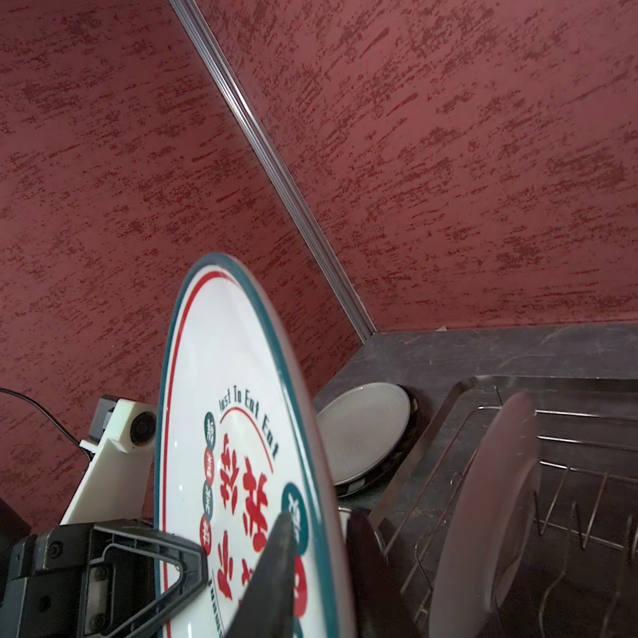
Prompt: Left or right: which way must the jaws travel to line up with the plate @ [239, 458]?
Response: left

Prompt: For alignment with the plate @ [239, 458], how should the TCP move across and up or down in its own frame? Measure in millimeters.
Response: left by 28 mm, down by 21 mm

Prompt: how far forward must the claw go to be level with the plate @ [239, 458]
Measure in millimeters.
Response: 44 mm

